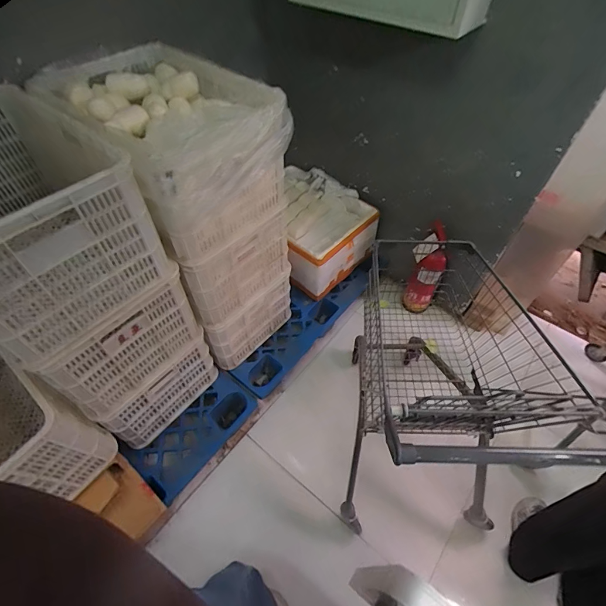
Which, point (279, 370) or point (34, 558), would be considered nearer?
point (34, 558)

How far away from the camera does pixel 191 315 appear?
1116 millimetres

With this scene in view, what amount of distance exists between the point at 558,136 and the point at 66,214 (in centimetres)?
135.1

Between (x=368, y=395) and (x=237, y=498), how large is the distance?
67.7 centimetres

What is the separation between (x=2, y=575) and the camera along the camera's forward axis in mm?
191

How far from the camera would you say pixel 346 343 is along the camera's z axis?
170.6 centimetres

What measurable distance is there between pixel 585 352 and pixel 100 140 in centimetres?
206.6

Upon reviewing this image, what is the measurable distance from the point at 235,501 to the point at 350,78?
5.508 feet

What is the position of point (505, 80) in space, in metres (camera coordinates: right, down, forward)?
(0.670, -0.736, 1.172)

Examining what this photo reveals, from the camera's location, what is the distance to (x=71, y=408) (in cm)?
97.8

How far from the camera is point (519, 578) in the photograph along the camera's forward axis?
44.90 inches

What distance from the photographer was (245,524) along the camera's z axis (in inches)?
50.39

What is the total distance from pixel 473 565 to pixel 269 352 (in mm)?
1051

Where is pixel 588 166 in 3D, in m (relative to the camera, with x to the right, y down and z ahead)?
(1.199, -0.573, 1.491)

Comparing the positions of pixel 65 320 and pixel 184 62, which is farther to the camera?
pixel 184 62

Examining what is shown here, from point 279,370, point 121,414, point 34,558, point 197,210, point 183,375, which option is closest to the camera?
point 34,558

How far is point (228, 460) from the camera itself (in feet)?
4.58

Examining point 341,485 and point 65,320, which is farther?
point 341,485

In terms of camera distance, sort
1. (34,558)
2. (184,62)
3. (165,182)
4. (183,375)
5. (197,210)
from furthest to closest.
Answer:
(183,375)
(184,62)
(197,210)
(165,182)
(34,558)

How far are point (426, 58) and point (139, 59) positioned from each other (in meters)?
0.92

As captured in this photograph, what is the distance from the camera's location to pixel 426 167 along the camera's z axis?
57.99 inches

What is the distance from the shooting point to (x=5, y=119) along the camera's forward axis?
35.58 inches

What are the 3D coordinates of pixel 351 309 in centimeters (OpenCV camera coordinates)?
(25.1, 3.5, 184.2)
